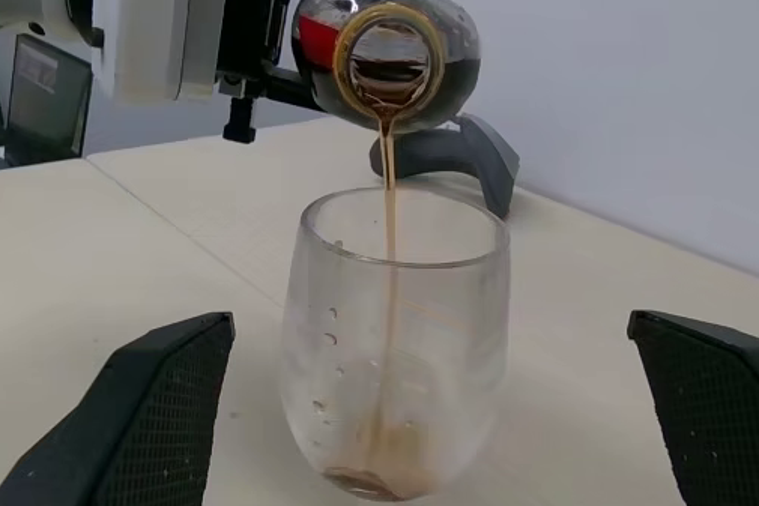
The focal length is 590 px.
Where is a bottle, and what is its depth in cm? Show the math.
Location: (385, 30)
Endpoints: (291, 27), (477, 77)
Apparent size = √((477 - 291)² + (77 - 27)²) = 193 px
Physical size ≈ 5.8 cm
Depth = focal length × physical size / apparent size = 590 × 5.8 / 193 = 17.7 cm
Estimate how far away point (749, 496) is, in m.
0.071
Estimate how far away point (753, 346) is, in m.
0.076
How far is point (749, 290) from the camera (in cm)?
52.2
